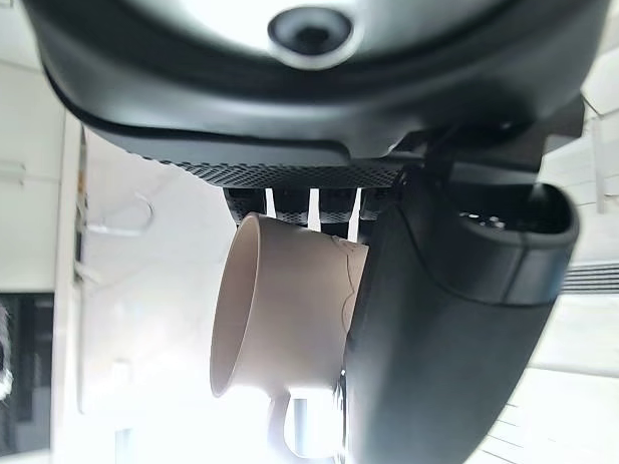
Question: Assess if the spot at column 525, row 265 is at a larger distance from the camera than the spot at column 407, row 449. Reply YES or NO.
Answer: NO.

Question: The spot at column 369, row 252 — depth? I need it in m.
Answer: 0.076 metres.

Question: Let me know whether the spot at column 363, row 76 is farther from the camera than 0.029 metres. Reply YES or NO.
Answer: YES.

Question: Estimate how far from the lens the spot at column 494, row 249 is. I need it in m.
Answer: 0.050 metres.

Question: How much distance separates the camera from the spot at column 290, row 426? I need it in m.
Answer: 0.102 metres.

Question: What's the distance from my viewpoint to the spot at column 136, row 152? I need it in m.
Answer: 0.062 metres.

